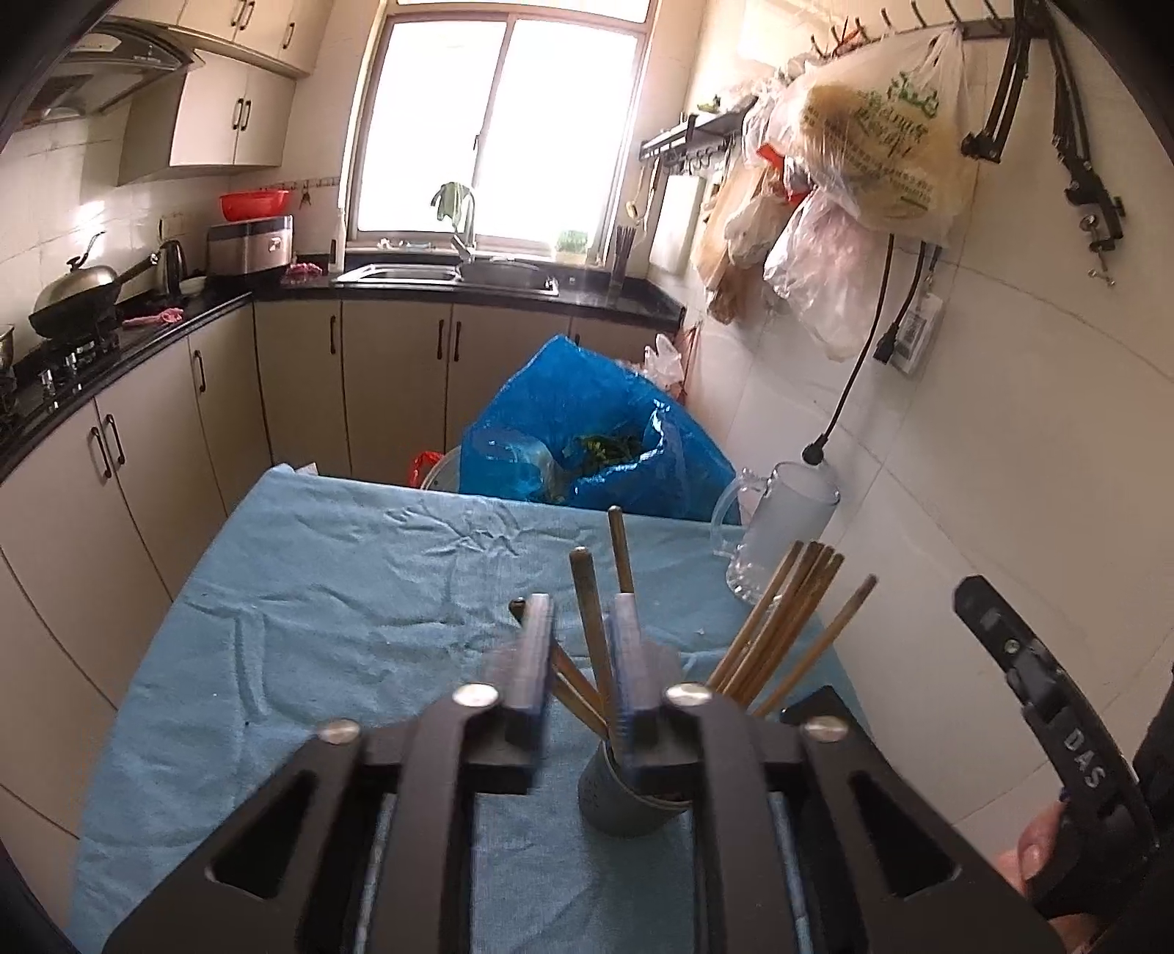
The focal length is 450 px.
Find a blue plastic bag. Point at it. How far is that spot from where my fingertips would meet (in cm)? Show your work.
Where the fingertips would meet: pixel (581, 608), depth ≈ 13.1 cm
Blue plastic bag: pixel (523, 448), depth ≈ 74.2 cm
Ahead = object depth - fingertip depth = 74.2 - 13.1 = 61.1 cm
Right of the fingertips ≈ -9.8 cm
Down from the fingertips ≈ -10.4 cm
Total distance = sqrt(ahead^2 + right^2 + down^2) = sqrt(61.1^2 + (-9.8)^2 + (-10.4)^2) = 62.7 cm
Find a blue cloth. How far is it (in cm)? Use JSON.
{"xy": [336, 597], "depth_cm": 37.4}
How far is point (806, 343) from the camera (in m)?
0.708
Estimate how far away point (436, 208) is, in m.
1.337
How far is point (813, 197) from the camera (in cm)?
47.2
